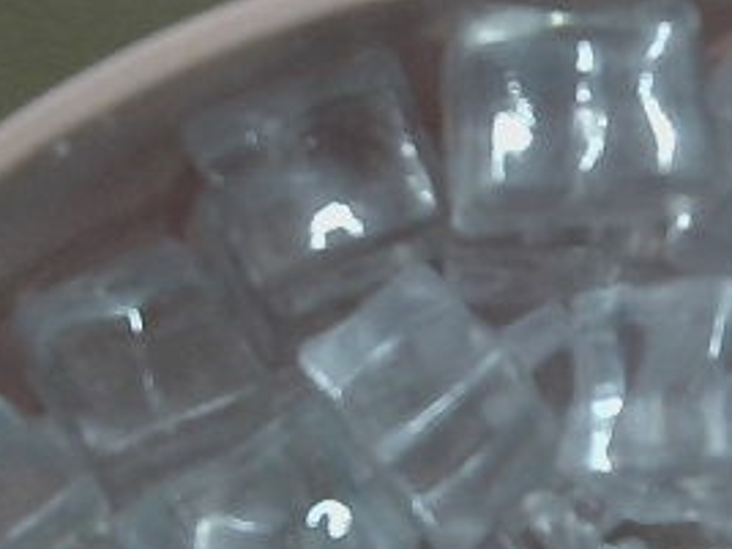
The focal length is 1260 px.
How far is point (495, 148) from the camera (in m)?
0.125
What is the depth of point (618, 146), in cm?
12.5
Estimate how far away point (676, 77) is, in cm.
12.2
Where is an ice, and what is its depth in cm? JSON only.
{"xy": [323, 203], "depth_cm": 13.2}
